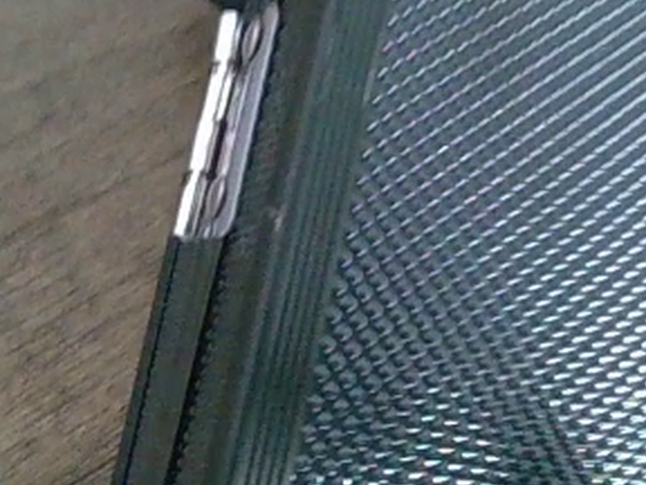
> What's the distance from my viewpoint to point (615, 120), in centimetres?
approx. 10.6 centimetres
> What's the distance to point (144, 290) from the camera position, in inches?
approx. 5.8 inches
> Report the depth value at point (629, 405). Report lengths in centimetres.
approx. 10.5 centimetres
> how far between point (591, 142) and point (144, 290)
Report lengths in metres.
approx. 0.078 metres
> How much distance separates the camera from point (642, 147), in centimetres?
approx. 10.7 centimetres
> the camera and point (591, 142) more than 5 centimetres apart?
yep
